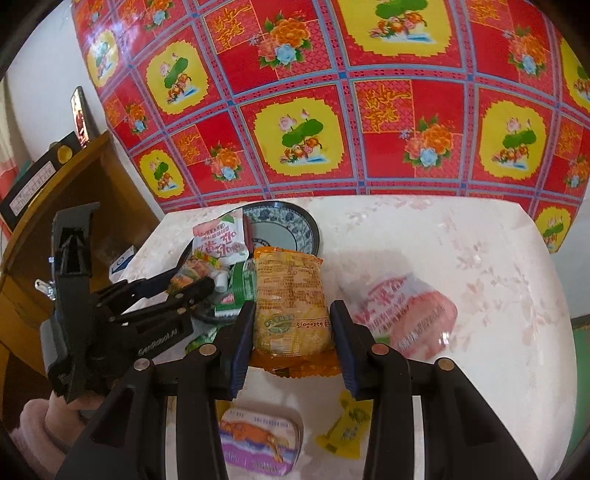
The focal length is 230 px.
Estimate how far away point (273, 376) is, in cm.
15.5
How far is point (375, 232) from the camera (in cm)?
22.9
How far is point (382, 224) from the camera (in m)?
0.233
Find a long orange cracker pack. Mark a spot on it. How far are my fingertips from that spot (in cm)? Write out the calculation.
Where the fingertips would meet: at (296, 309), depth ≈ 12.9 cm
Long orange cracker pack: at (294, 344), depth ≈ 9.8 cm
Forward = object depth - fingertip depth = 9.8 - 12.9 = -3.1 cm
Right of the fingertips ≈ -0.1 cm
Down from the fingertips ≈ 0.8 cm
Total distance = sqrt(forward^2 + right^2 + down^2) = sqrt((-3.1)^2 + (-0.1)^2 + 0.8^2) = 3.2 cm
